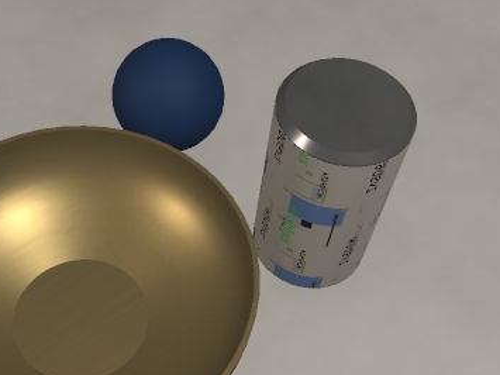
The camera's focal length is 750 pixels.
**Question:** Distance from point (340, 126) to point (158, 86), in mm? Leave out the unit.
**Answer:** 129

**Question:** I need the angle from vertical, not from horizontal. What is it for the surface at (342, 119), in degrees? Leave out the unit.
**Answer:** 90

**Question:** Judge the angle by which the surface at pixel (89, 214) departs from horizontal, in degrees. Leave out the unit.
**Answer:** 28

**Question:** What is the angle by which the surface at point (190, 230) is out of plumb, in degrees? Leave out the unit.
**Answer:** 52

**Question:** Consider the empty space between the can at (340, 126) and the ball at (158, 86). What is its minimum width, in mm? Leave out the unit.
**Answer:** 51

